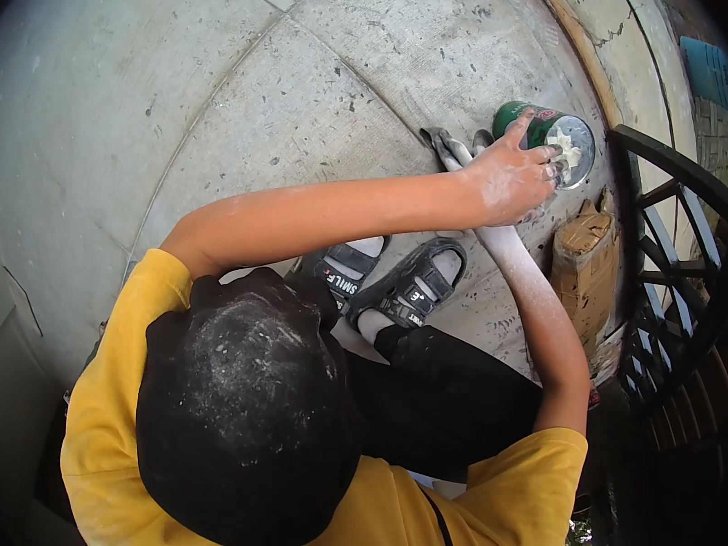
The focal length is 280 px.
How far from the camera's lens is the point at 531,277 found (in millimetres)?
318

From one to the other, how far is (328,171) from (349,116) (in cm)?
9.3

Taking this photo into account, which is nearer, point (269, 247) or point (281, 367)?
point (281, 367)

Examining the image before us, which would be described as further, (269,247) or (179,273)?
(269,247)

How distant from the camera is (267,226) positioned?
0.642ft

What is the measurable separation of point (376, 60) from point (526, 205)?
0.274 metres

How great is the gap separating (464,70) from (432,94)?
6.7 cm

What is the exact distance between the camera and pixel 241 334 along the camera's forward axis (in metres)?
0.101

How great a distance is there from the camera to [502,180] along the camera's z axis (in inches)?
8.74

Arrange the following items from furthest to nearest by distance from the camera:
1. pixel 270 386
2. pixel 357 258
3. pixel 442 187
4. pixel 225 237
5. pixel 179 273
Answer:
1. pixel 357 258
2. pixel 442 187
3. pixel 225 237
4. pixel 179 273
5. pixel 270 386

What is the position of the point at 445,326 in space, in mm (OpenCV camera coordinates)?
(196, 127, 640)

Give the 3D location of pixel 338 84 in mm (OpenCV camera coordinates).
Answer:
(-33, -261, 323)

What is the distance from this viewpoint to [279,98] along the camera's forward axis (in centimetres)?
32.8

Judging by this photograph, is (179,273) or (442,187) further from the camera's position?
(442,187)

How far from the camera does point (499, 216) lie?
9.18 inches

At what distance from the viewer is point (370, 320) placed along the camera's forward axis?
1.682ft

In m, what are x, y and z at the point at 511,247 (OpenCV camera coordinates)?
(0.198, -0.033, 0.335)

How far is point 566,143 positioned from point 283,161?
401 mm

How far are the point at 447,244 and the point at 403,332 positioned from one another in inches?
6.56

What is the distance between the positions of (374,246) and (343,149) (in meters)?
0.162

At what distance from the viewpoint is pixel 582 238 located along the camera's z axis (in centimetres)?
40.5

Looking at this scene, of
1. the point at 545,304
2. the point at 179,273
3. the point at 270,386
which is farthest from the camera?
the point at 545,304

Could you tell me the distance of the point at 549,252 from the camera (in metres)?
0.508
